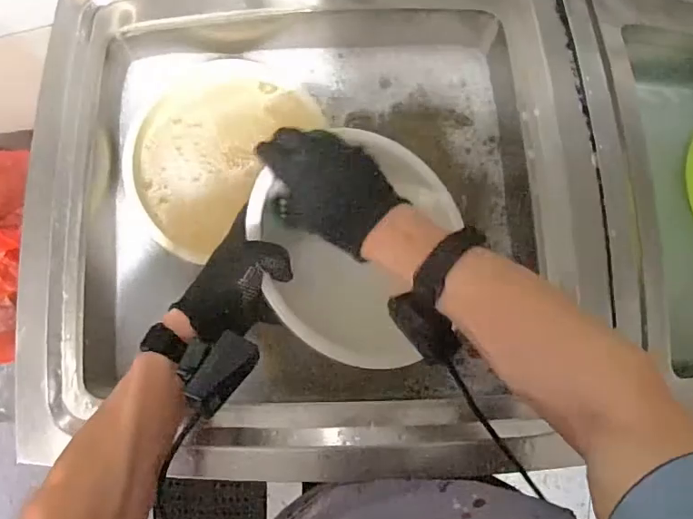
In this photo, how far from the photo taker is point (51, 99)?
545 millimetres

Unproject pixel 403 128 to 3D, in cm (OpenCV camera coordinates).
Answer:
(6.9, -15.6, 65.5)

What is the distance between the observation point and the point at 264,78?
664 mm

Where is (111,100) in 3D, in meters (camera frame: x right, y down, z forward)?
(-0.279, -0.193, 0.610)

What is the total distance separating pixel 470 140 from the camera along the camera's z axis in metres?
0.652

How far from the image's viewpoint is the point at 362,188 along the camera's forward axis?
51.6 cm

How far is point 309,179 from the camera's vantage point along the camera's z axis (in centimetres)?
51.5

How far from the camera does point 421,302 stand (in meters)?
0.450

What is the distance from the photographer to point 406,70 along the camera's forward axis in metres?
0.653

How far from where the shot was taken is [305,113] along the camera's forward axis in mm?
661

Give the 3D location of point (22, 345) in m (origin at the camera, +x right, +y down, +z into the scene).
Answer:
(-0.325, 0.087, 0.492)

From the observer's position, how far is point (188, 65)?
66.6 centimetres
